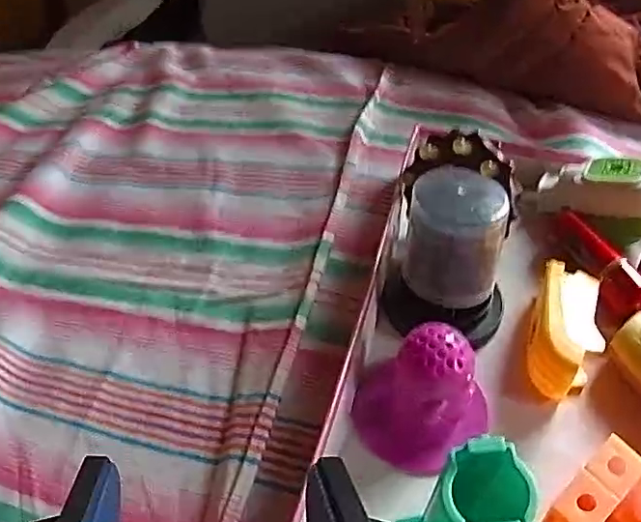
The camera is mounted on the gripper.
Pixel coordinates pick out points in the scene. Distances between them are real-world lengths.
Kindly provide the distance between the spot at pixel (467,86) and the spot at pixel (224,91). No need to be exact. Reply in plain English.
About 0.20 metres.
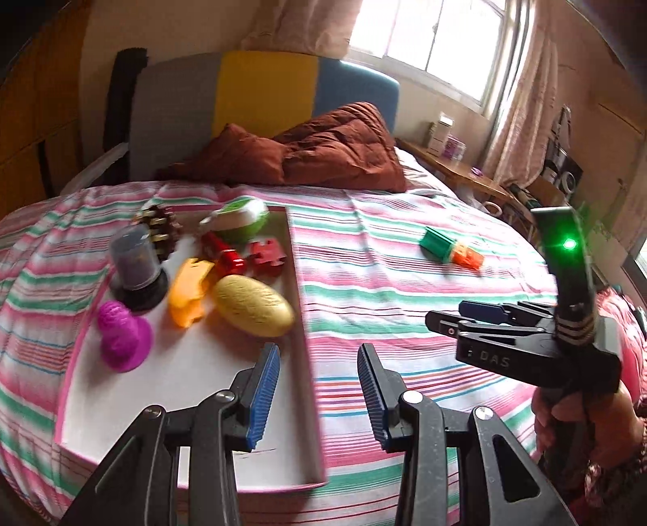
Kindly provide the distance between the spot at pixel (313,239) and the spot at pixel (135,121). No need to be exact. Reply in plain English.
About 0.97 metres.
